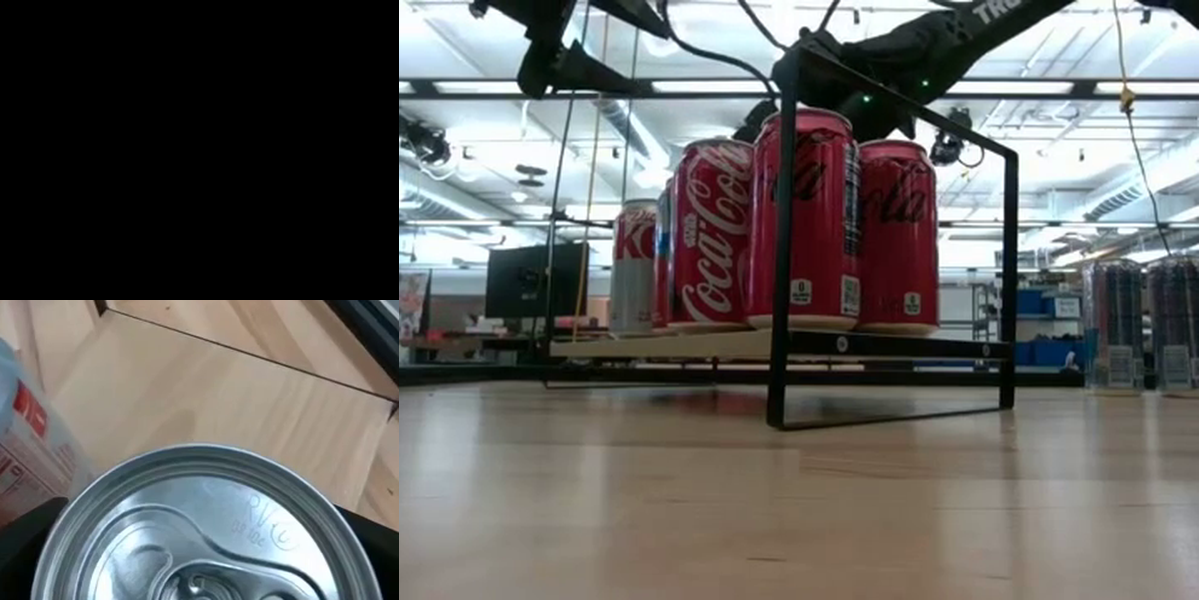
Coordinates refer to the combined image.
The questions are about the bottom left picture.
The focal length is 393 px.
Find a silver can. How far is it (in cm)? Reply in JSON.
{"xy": [206, 560], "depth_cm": 6.7}
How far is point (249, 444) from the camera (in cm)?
22.1
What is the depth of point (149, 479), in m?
0.077
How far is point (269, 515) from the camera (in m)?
0.069
